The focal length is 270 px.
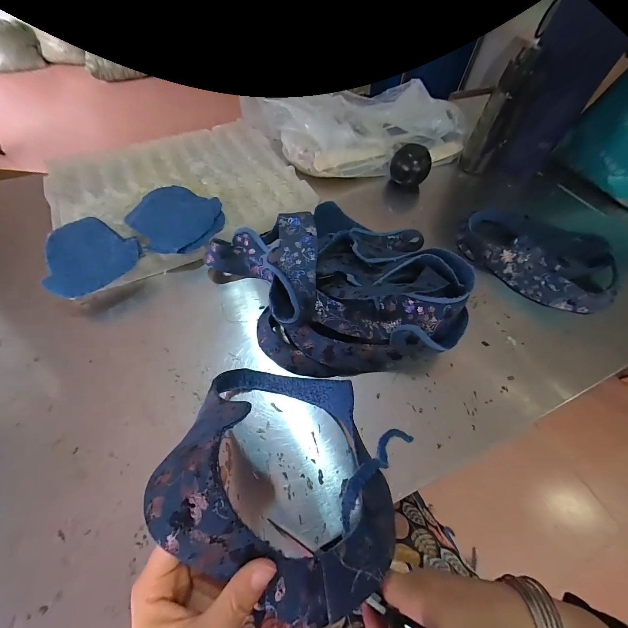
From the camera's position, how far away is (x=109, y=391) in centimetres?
34.7

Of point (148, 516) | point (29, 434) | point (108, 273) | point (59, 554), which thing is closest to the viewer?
point (148, 516)

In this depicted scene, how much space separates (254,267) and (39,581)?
0.405 m

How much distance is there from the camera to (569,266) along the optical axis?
558mm

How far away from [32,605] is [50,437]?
5.87 inches

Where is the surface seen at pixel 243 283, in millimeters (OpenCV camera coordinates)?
(-121, -53, 467)

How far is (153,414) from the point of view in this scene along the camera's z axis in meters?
0.330

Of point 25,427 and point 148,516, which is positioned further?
point 25,427

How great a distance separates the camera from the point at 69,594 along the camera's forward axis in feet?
0.822

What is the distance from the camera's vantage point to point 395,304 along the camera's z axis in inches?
14.01

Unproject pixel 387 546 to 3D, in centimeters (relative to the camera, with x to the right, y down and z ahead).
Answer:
(5.2, 16.4, 19.2)

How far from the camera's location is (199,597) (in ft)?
0.588

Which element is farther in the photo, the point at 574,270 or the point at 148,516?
the point at 574,270

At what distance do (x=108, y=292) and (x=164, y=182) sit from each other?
266 mm

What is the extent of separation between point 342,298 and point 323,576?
0.859 feet

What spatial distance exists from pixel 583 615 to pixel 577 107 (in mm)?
831

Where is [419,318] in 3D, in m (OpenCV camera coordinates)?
(0.132, 0.005, 0.341)

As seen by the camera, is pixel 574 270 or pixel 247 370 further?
pixel 574 270

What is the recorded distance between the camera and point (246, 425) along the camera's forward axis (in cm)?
32.9

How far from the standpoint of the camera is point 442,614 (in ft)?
0.611

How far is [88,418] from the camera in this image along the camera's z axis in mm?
329

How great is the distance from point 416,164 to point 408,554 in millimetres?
670

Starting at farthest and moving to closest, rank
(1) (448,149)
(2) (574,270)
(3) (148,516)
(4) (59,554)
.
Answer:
(1) (448,149) > (2) (574,270) > (4) (59,554) > (3) (148,516)
